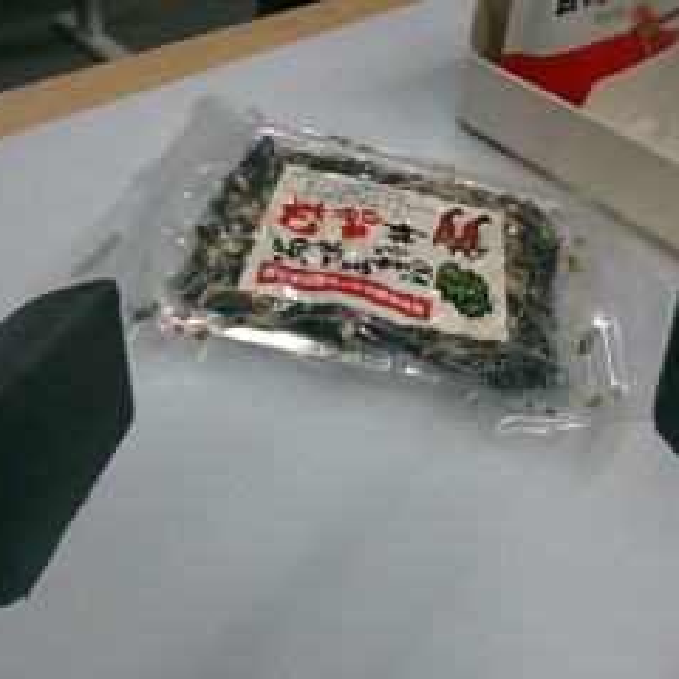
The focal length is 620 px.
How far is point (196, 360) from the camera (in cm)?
25.2
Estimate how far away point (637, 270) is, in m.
0.33
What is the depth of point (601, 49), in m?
0.37
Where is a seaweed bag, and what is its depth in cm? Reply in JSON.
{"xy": [306, 244], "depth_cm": 28.7}
